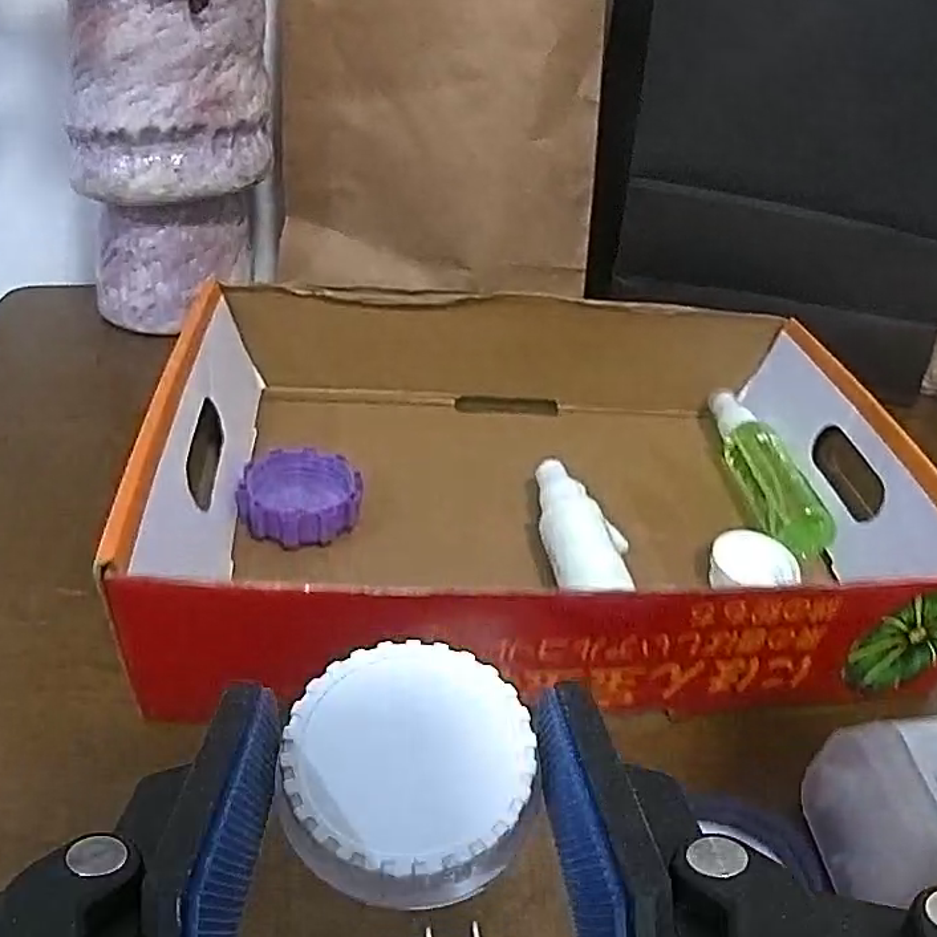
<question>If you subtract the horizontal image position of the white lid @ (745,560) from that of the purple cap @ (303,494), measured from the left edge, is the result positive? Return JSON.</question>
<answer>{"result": "no"}</answer>
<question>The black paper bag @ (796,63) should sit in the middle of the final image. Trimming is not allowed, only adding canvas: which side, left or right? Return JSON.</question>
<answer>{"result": "right"}</answer>
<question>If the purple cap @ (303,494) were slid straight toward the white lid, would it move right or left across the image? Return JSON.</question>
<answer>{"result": "right"}</answer>
